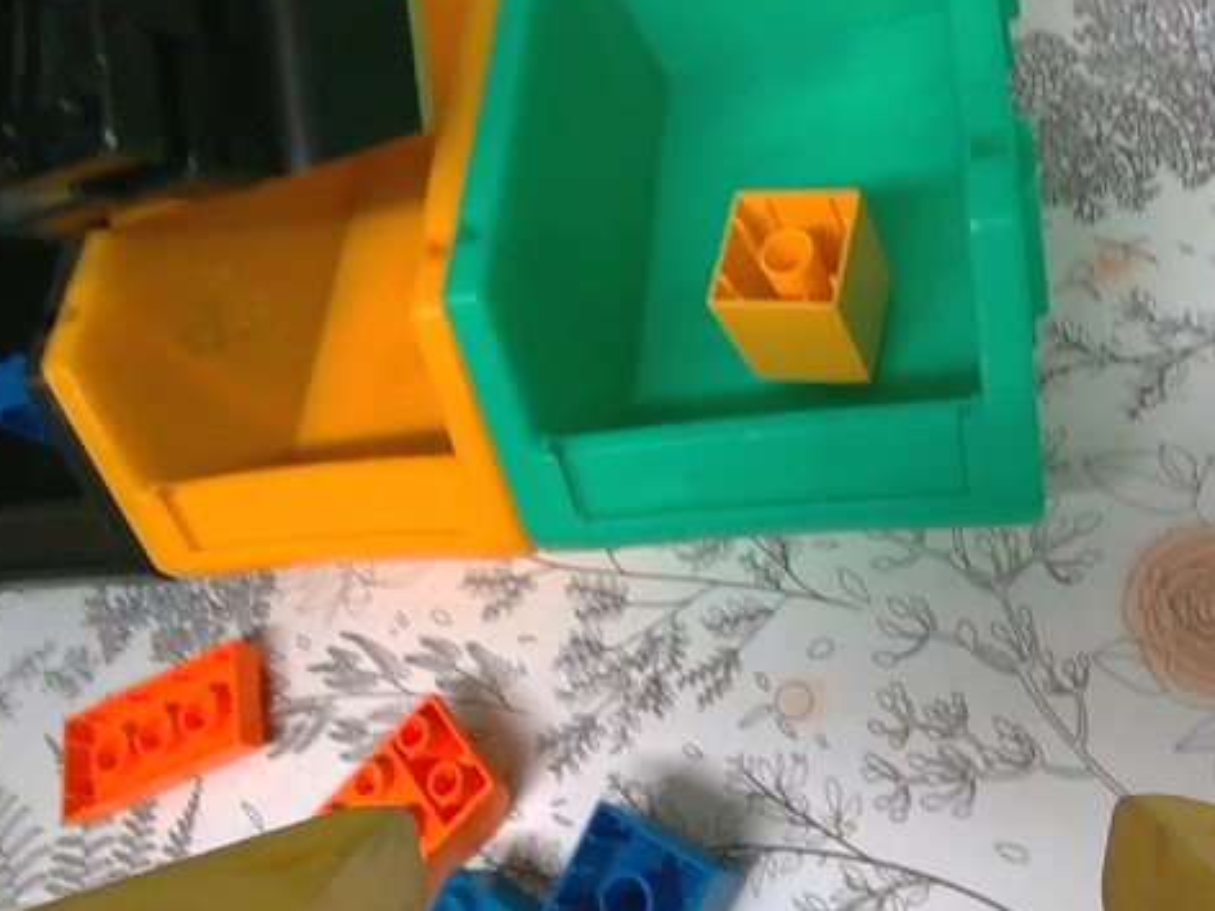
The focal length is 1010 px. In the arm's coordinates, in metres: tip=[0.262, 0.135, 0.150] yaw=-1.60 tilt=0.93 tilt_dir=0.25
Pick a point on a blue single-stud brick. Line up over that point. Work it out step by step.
Blue single-stud brick: at (637, 904)
Where the gripper would land: (989, 893)
Offset right in the image ≈ -0.074 m
Offset up in the image ≈ 0.000 m
Image right, in the arm's axes = (cos(yaw), sin(yaw)) = (cos(-1.60), sin(-1.60)) = (-0.029, -1.000)
Image up, in the arm's axes = (-sin(yaw), cos(yaw)) = (1.000, -0.029)
Move = offset right * image right + offset up * image up = -0.074 * (-0.029, -1.000) + 0.000 * (1.000, -0.029) = (0.002, 0.074) m
Goal = tip + move = (0.262, 0.135) + (0.002, 0.074) = (0.264, 0.209) m
Distance to move = sqrt(0.002^2 + 0.074^2) = 0.074 m
Lined up already (within 0.02 m)? 0.074 >= 0.02, so no
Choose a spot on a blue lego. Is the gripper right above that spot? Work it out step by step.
Blue lego: at (3, 402)
Where the gripper would land: (989, 893)
Offset right in the image ≈ -0.302 m
Offset up in the image ≈ 0.158 m
Image right, in the arm's axes = (cos(yaw), sin(yaw)) = (cos(-1.60), sin(-1.60)) = (-0.029, -1.000)
Image up, in the arm's axes = (-sin(yaw), cos(yaw)) = (1.000, -0.029)
Move = offset right * image right + offset up * image up = -0.302 * (-0.029, -1.000) + 0.158 * (1.000, -0.029) = (0.167, 0.297) m
Goal = tip + move = (0.262, 0.135) + (0.167, 0.297) = (0.429, 0.432) m
Distance to move = sqrt(0.167^2 + 0.297^2) = 0.341 m
Lined up (within 0.02 m)? 0.341 >= 0.02, so no
